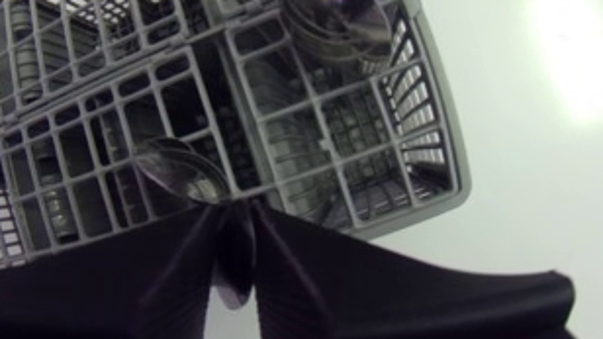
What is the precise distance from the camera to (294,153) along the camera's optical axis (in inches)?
4.83

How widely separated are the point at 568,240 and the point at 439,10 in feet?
0.50

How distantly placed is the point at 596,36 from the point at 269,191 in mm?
228

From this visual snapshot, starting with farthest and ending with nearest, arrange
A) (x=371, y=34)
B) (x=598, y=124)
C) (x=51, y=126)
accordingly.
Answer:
(x=598, y=124) > (x=51, y=126) > (x=371, y=34)

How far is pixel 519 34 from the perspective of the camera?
0.23 m

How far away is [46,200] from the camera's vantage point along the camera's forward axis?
0.14 m

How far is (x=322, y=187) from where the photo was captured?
0.412 ft

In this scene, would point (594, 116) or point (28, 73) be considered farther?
point (594, 116)

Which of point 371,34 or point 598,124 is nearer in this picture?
point 371,34

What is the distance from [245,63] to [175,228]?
63mm

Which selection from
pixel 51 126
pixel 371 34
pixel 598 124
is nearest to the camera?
pixel 371 34

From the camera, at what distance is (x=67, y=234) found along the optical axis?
0.15 metres

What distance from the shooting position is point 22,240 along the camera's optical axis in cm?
14.3

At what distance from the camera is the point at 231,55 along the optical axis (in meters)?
0.13

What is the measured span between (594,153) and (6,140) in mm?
295

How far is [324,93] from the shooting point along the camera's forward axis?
119 mm

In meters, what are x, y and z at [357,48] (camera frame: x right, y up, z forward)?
(0.014, 0.029, 0.104)

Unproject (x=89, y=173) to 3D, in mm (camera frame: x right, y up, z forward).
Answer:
(-71, -3, 138)

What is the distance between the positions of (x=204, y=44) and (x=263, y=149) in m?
0.04

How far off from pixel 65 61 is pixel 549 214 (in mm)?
253

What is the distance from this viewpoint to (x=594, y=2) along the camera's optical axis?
21.7 cm

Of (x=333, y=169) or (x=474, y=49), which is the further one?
(x=474, y=49)

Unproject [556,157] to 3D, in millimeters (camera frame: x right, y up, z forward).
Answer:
(147, 1, 226)
